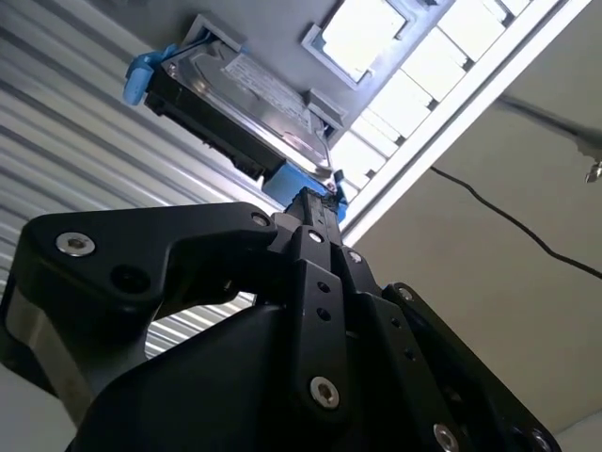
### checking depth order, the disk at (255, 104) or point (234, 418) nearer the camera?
Point (234, 418)

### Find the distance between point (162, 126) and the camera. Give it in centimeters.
32.9 cm

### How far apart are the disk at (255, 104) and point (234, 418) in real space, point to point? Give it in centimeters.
17.3 cm

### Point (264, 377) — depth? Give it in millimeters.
71 mm

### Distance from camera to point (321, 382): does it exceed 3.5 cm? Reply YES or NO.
YES

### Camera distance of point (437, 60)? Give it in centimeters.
30.1 cm

